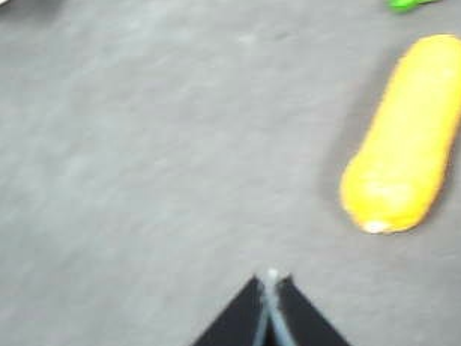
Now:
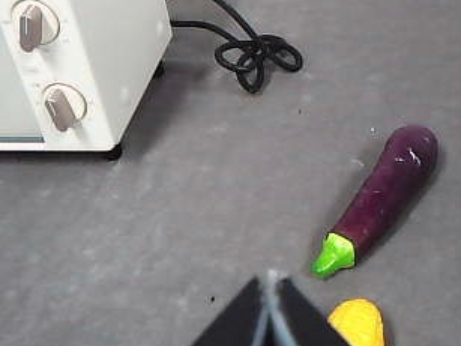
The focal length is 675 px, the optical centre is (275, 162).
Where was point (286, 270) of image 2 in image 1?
[360, 5]
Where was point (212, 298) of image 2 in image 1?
[278, 37]
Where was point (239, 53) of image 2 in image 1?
out of view
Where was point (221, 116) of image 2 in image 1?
out of view
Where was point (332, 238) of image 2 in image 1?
out of view
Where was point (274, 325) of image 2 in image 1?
on the gripper
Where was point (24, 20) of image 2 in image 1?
out of view
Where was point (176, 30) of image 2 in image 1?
out of view
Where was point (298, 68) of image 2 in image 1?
out of view
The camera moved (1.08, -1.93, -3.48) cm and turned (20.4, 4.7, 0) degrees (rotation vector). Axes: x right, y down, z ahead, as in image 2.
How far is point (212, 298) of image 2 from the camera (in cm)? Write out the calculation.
In image 1: (278, 37)
Lens distortion: small
Corrected for the turn = (278, 37) rotated by (-20.4, -4.7, 0) degrees = (222, 280)
Disparity in y = 280 - 298 = -18 px
Pixels from centre = 280 - 162 = 118 px
Depth = (focal length × move down - pixels from centre × move ahead) / disparity = (675 × (-1.93) - 118 × (-3.48)) / (-18) = (-1302.75 - (-410.64)) / (-18) = -892.11 / (-18) = 49.6 cm
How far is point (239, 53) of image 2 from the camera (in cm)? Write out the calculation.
In image 1: out of view, so can't triangulate
Depth by eye ≈ 73.1 cm
